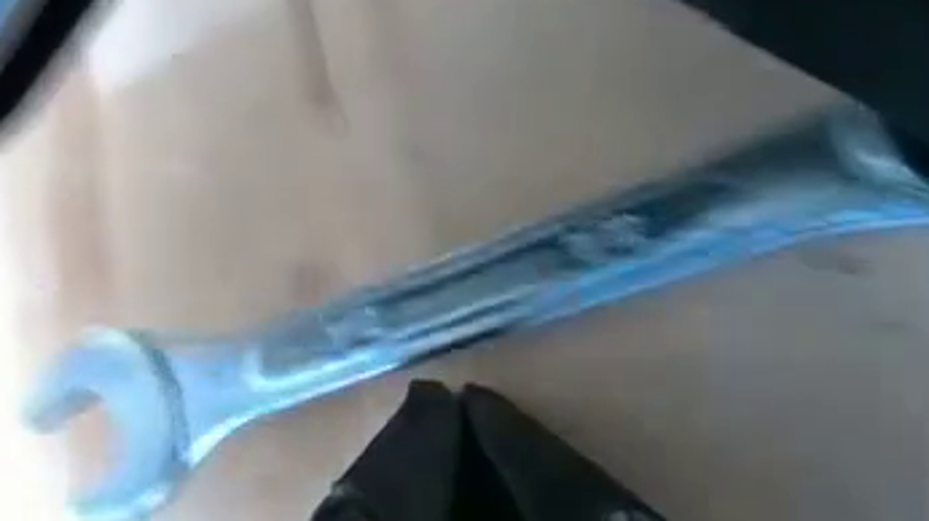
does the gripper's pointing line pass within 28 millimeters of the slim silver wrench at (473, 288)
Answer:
yes
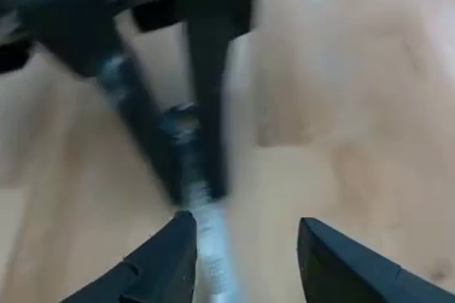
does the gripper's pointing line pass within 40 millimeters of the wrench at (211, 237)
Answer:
yes
